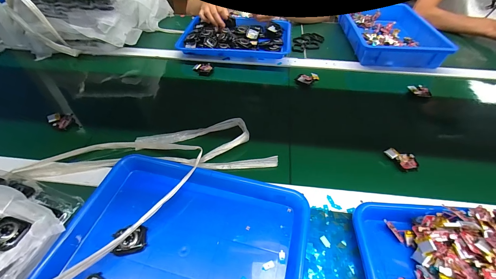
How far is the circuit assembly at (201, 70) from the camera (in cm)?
66.9
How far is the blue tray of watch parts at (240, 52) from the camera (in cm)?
74.4
